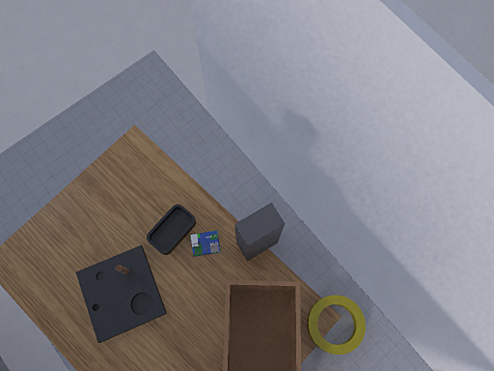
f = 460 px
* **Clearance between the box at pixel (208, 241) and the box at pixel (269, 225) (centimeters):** 3.5
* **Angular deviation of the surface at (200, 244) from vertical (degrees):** 90
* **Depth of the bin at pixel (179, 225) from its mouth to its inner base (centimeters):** 1.7
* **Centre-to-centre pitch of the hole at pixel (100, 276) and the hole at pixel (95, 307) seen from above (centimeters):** 6.0
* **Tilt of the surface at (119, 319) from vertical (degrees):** 90
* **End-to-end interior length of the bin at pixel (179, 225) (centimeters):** 9.0
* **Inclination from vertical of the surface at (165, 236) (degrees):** 90
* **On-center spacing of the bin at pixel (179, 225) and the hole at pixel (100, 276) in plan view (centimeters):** 16.9
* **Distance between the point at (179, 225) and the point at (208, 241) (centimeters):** 7.1
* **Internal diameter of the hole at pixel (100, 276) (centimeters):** 1.8
